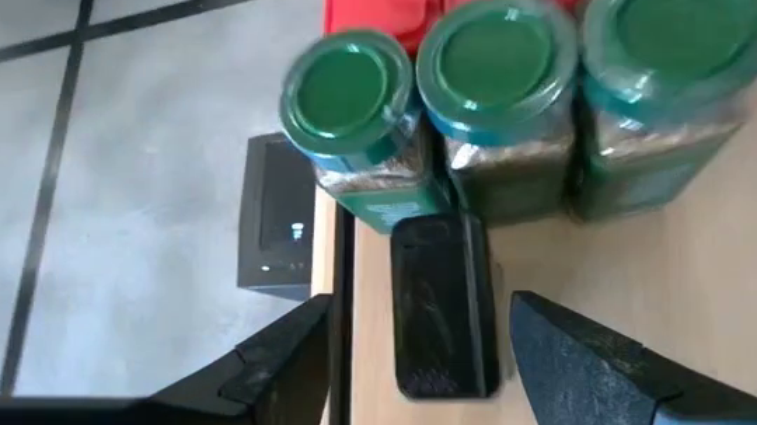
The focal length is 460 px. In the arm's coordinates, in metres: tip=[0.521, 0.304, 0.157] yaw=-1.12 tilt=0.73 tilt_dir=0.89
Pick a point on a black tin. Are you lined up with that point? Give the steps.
Black tin: pixel (445, 305)
Going straight down, the gripper lands at: (452, 323)
Error right in the picture ≈ -0.002 m
Error up in the picture ≈ 0.005 m
Picture right, in the arm's axes = (cos(yaw), sin(yaw)) = (cos(-1.12), sin(-1.12)) = (0.436, -0.900)
Picture up, in the arm's axes = (-sin(yaw), cos(yaw)) = (0.900, 0.436)
Move = error right × picture right + error up × picture up = -0.002 × (0.436, -0.900) + 0.005 × (0.900, 0.436) = (0.004, 0.004) m
New position = tip + move = (0.521, 0.304) + (0.004, 0.004) = (0.525, 0.308) m
Distance to move = √(0.004² + 0.004²) = 0.006 m
Lined up (within 0.02 m)? 0.006 < 0.02, so yes
